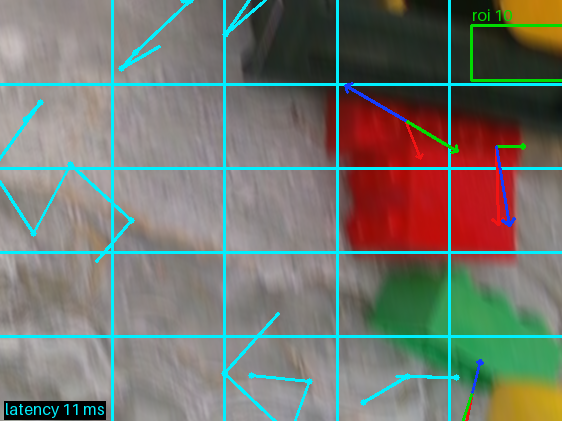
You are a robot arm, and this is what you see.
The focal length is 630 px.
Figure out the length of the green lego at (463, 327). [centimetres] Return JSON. {"estimate_cm": 5.7}
